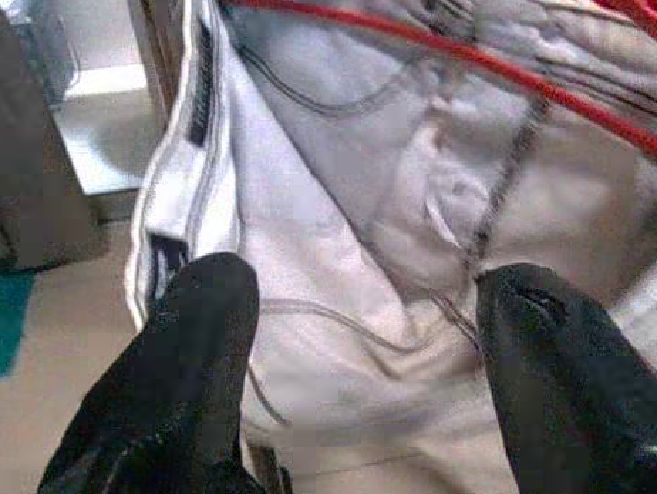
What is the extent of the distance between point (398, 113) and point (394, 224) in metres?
0.08

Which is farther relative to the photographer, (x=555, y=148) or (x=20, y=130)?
(x=20, y=130)

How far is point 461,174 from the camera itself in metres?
0.35

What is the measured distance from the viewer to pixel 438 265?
0.41 meters

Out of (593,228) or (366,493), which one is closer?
(593,228)

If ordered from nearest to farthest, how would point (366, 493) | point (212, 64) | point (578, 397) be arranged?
point (578, 397)
point (212, 64)
point (366, 493)

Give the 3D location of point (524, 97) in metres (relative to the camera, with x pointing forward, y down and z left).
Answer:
(0.290, -0.074, -0.097)

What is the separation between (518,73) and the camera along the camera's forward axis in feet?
0.93

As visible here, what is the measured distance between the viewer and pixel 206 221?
0.788 feet

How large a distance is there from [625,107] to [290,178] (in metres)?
0.20

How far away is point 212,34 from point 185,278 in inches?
7.27

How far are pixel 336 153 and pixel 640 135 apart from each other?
182 millimetres

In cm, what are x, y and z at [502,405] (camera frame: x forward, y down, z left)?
(9.3, 2.5, -2.8)

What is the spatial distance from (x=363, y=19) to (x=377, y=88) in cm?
4.1

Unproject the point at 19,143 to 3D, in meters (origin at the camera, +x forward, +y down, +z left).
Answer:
(1.014, -0.183, 0.546)

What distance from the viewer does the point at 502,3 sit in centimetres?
26.7

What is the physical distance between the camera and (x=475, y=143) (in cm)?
32.7

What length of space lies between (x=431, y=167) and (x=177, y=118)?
0.598ft

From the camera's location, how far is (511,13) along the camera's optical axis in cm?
26.7

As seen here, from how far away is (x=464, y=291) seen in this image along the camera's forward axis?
41.6 centimetres

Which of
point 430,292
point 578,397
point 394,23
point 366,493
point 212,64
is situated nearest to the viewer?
point 578,397

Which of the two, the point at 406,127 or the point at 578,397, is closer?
the point at 578,397

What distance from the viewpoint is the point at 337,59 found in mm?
346
